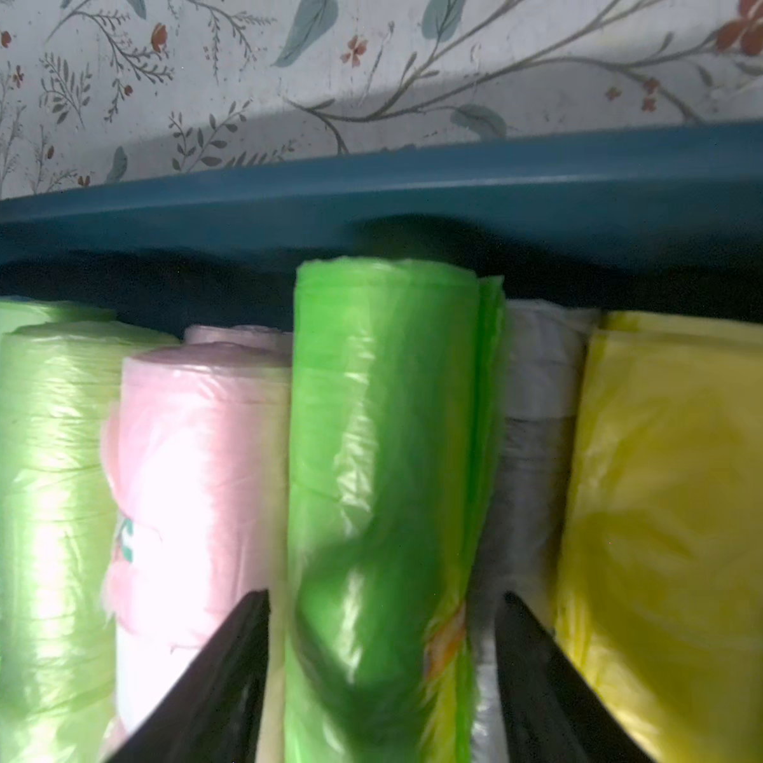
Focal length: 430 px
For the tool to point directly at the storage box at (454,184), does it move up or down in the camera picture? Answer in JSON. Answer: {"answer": "up"}
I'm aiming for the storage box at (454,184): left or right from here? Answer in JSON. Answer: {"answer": "right"}
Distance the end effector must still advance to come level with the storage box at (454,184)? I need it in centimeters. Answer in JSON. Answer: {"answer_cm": 2.3}
